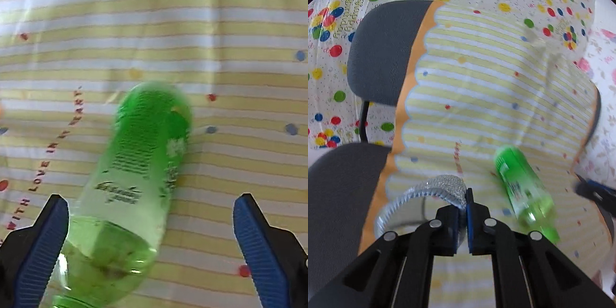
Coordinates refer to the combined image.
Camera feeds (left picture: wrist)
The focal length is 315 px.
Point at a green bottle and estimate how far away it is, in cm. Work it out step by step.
Location: (141, 182)
Opposite edges: (77, 199), (166, 223)
Size in pixels = √((166 - 77)² + (223 - 199)²) = 92 px
Actual size ≈ 6.0 cm
Distance from the camera = focal length · actual size / size in pixels = 315 · 6.0 / 92 = 20.5 cm
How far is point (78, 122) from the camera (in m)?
0.35
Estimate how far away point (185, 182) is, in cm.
25.7
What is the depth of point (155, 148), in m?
0.22
